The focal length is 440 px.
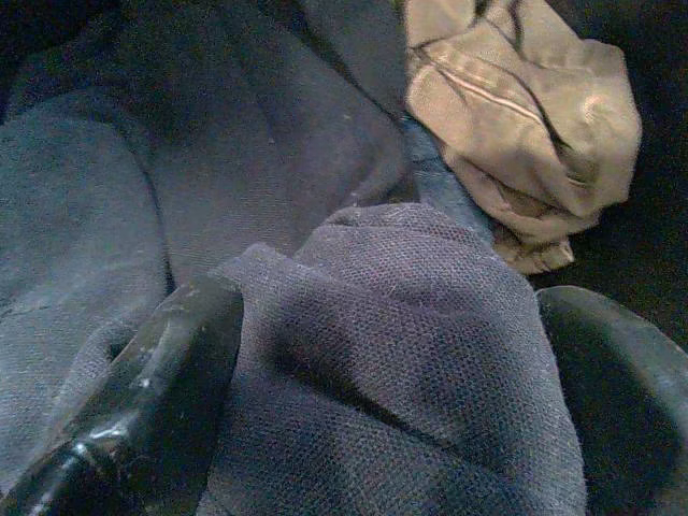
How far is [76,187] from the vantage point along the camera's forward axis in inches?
5.13

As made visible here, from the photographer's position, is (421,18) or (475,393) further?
(421,18)

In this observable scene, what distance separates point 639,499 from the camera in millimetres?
64

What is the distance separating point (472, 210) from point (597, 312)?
0.10m

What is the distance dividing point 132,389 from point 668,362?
0.258 ft

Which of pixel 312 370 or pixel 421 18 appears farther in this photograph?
pixel 421 18

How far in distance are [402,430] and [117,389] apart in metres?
0.04

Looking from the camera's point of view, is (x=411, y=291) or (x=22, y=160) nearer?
(x=411, y=291)

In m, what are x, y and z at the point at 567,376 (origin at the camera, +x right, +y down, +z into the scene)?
(0.041, 0.023, 0.080)

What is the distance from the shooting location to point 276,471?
0.07 metres

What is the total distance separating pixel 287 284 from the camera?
0.310ft

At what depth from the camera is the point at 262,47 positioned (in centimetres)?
15.4

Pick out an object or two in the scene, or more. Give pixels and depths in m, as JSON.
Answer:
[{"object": "dark navy garment", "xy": [387, 356], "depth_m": 0.077}, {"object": "tan garment", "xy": [517, 119], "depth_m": 0.149}]

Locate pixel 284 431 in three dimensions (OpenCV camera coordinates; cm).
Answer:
(-1.1, 3.1, 7.6)

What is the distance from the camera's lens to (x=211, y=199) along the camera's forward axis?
14.4 centimetres

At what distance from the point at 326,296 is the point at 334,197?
7.0cm

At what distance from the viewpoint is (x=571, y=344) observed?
0.264ft

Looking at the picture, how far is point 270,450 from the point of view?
7.5 centimetres
